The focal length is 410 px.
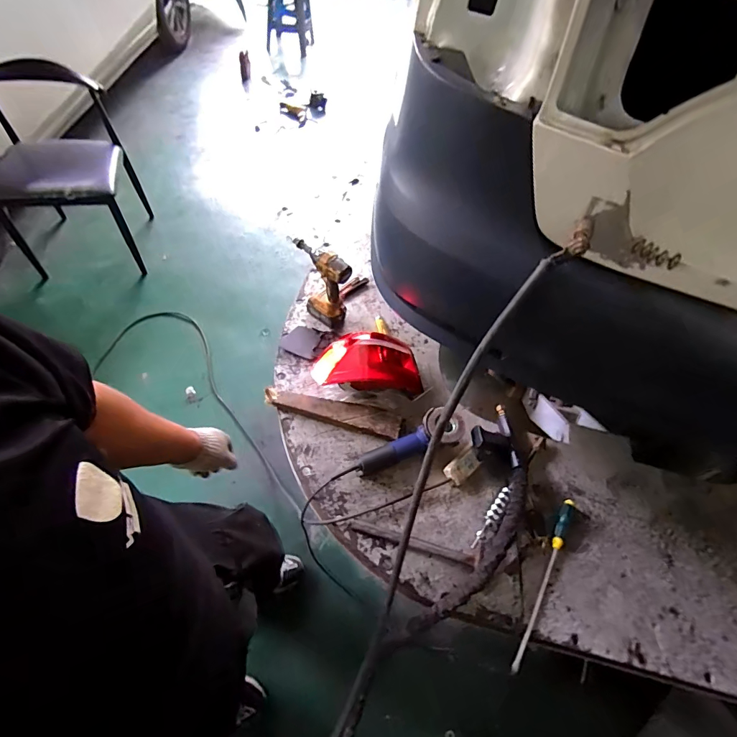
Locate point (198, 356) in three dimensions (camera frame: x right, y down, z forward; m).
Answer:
(-0.737, -0.051, 1.761)

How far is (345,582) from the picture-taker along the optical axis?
134.9 cm

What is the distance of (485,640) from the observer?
125.1 cm

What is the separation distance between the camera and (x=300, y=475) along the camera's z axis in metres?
1.016

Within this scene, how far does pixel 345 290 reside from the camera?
137.6cm

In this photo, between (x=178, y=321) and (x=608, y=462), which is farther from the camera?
(x=178, y=321)

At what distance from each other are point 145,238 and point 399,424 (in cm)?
183.5

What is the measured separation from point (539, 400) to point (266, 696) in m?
1.258

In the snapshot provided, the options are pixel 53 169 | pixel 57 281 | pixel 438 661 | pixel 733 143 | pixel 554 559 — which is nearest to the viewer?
pixel 733 143

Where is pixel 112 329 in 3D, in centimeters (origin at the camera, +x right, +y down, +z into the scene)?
(-117.4, -17.9, 186.0)

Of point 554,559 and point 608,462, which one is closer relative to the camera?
point 554,559

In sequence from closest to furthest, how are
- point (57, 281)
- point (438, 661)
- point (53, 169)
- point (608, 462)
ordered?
point (608, 462) < point (438, 661) < point (53, 169) < point (57, 281)

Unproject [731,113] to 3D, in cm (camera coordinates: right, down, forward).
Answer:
(41.2, -28.9, 46.0)

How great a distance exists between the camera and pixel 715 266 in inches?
21.36

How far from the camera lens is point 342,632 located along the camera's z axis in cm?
123.0

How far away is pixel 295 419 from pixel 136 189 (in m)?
1.803

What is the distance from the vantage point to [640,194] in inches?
20.41

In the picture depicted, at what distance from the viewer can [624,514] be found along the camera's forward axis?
1045mm

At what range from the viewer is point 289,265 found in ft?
7.084

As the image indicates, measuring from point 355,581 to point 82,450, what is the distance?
129.5 cm

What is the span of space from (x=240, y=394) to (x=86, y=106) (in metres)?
1.843

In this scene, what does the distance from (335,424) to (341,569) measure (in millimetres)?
572

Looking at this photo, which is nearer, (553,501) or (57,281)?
(553,501)
